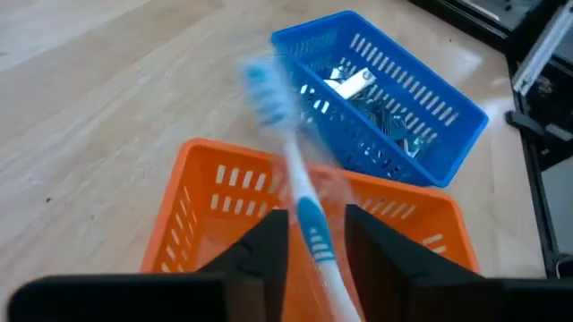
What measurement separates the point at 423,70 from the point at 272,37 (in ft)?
0.44

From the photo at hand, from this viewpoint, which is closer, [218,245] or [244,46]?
[218,245]

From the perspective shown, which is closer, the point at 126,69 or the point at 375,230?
the point at 375,230

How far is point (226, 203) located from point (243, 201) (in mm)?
11

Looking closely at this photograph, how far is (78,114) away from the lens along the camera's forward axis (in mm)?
192

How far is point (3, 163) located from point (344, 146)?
0.21 metres

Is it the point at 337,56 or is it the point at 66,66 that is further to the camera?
the point at 337,56

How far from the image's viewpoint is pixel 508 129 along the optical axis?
35.0 cm

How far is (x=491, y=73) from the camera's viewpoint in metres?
0.43

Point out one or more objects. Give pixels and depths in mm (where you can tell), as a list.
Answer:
- wrapped toothbrush (288, 179)
- blue tray (430, 106): 255 mm

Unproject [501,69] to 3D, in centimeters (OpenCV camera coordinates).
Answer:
(33.5, -15.0, 45.2)

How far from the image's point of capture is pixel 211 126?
0.22 metres

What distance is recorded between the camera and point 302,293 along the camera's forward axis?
17.1 centimetres

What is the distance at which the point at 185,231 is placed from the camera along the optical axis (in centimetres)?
14.4

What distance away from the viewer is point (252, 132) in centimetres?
22.8

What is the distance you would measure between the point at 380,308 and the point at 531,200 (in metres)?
0.30

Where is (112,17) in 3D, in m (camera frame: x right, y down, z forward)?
(-0.154, -0.129, 0.251)

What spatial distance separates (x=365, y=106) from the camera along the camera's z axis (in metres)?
0.27
